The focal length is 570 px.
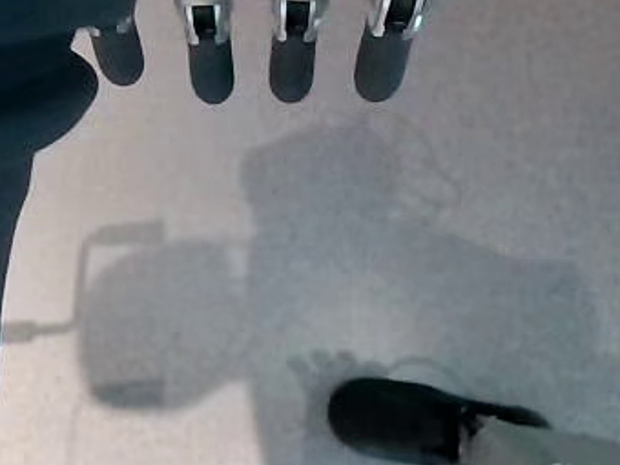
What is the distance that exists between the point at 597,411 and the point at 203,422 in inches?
14.18

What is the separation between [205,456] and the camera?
0.549 metres

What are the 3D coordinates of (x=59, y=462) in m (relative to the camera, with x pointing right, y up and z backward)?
(-0.242, -0.223, -0.538)

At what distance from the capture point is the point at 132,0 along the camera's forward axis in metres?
0.074

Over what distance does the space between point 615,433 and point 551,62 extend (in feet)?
1.189

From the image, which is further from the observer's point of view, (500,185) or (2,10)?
(500,185)

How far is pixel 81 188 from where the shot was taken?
0.594m

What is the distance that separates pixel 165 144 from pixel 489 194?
0.339 m

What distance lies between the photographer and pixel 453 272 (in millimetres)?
589

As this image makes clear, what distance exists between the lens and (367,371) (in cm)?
56.9

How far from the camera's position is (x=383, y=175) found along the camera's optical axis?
23.96 inches

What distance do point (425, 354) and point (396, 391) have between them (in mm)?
46

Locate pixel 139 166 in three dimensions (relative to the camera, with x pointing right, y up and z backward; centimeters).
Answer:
(-18.5, 7.1, -60.5)

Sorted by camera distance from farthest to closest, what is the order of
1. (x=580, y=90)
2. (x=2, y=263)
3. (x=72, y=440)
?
(x=580, y=90)
(x=72, y=440)
(x=2, y=263)

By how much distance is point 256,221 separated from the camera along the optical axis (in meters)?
0.597

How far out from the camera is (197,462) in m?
0.548

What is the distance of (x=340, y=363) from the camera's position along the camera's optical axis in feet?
1.870

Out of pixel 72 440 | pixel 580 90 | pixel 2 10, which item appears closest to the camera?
pixel 2 10

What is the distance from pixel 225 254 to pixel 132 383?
0.159 meters

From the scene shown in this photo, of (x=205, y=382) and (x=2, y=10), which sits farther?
(x=205, y=382)

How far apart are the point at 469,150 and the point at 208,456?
399 mm

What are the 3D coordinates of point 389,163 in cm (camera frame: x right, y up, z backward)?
(8.0, 7.2, -61.1)
